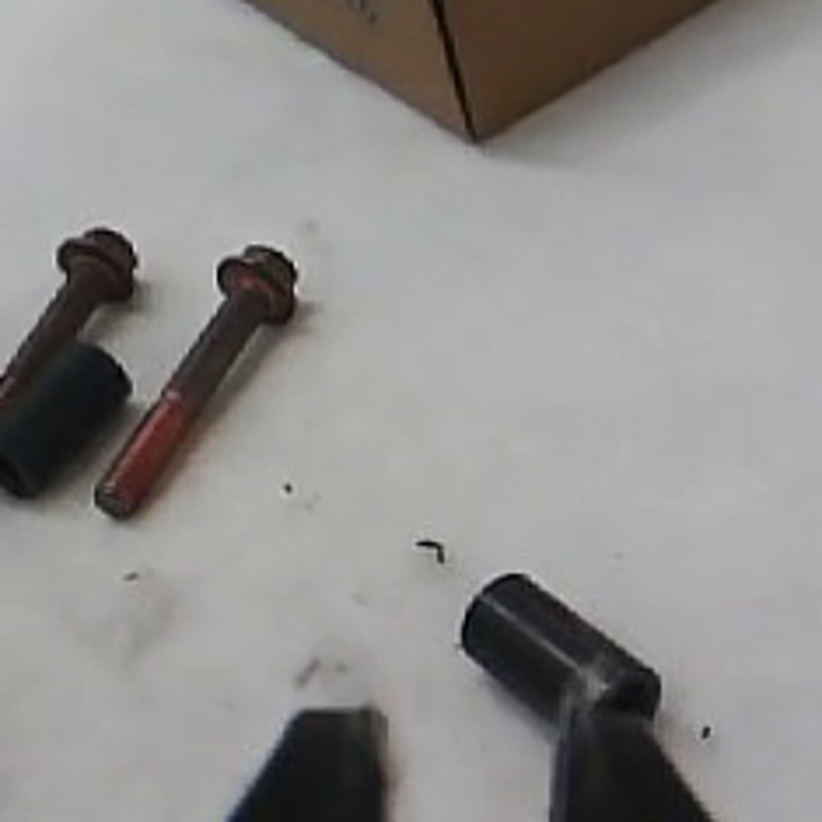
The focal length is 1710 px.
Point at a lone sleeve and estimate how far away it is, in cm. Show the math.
Position in the image: (561, 648)
Opposite edges: (470, 600), (637, 727)
Apparent size = √((637 - 470)² + (727 - 600)²) = 210 px
Real size ≈ 3.7 cm
Distance = focal length × real size / apparent size = 1710 × 3.7 / 210 = 30.1 cm
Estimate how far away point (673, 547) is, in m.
0.318
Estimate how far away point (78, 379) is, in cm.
37.4
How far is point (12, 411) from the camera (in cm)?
36.9
